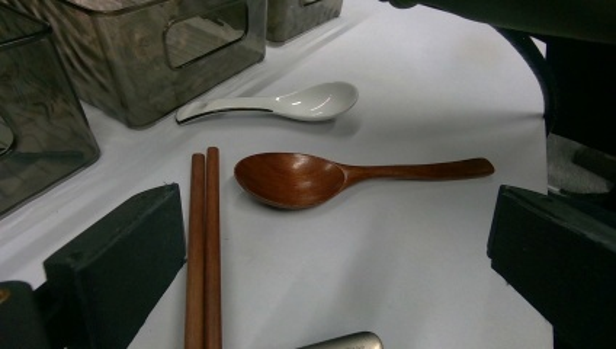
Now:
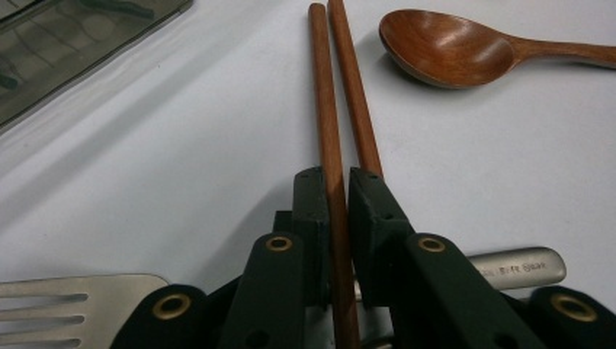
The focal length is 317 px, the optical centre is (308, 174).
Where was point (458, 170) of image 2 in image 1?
[301, 274]
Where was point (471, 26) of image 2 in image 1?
[313, 160]
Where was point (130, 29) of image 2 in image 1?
[35, 185]
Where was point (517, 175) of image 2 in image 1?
[350, 272]
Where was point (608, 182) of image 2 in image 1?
[422, 270]
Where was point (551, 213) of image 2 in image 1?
[376, 301]
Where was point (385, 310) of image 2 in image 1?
out of view
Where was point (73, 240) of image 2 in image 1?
out of view
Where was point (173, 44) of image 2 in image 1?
[74, 192]
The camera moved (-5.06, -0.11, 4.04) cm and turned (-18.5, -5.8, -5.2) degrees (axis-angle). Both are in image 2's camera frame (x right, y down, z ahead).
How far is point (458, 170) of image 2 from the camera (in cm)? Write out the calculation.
Match in image 1: (301, 274)
Lens distortion: small
Without the rotation = (301, 274) rotated by (18.5, 5.8, 5.2) degrees = (329, 169)
Parallax in x = 329 - 458 = -129 px
Pixels from centre = 329 - 308 = 21 px
Depth = (focal length * move right - pixels from centre * move ahead) / parallax = (317 * (-5.06) - 21 * 4.04) / (-129) = (-1604.02 - 84.84) / (-129) = -1688.86 / (-129) = 13.1 cm
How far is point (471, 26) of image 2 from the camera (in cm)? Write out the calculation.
Match in image 1: (313, 160)
Lens distortion: small
Without the rotation = (313, 160) rotated by (18.5, 5.8, 5.2) degrees = (353, 54)
Parallax in x = 353 - 471 = -118 px
Pixels from centre = 353 - 308 = 45 px
Depth = (focal length * move right - pixels from centre * move ahead) / parallax = (317 * (-5.06) - 45 * 4.04) / (-118) = (-1604.02 - 181.8) / (-118) = -1785.82 / (-118) = 15.1 cm
